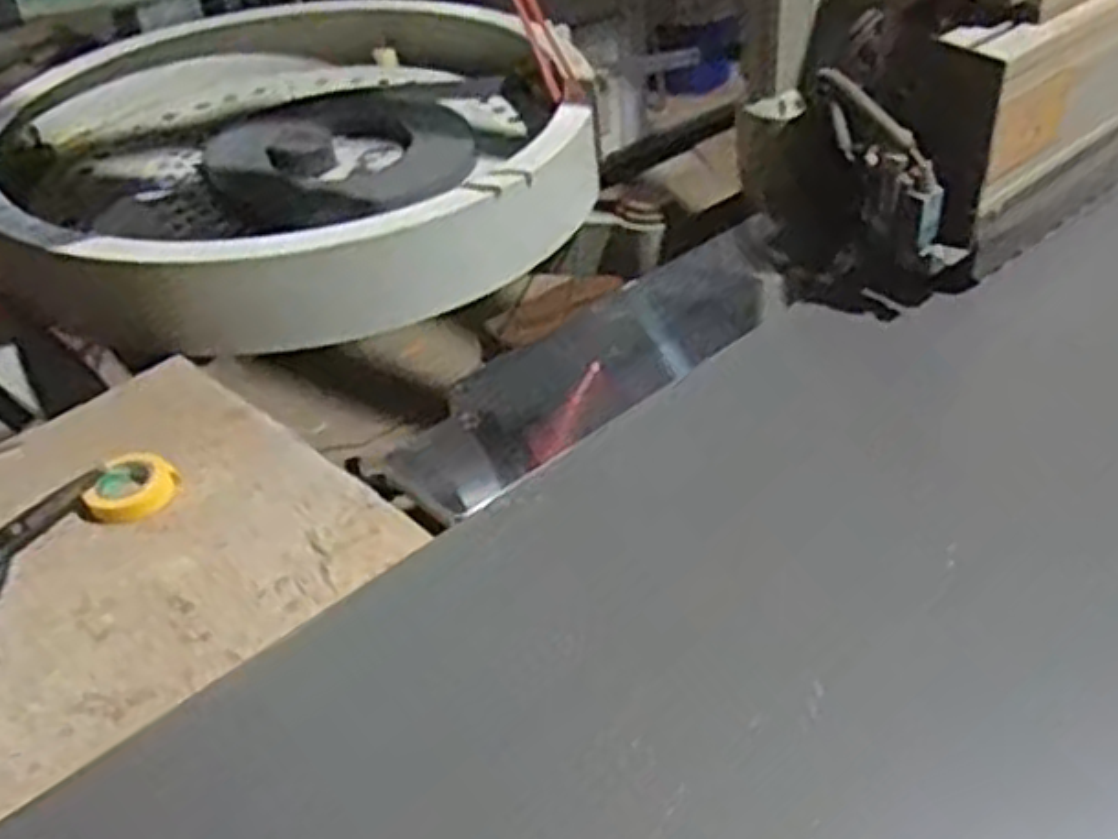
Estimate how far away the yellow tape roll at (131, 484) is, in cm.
88.3
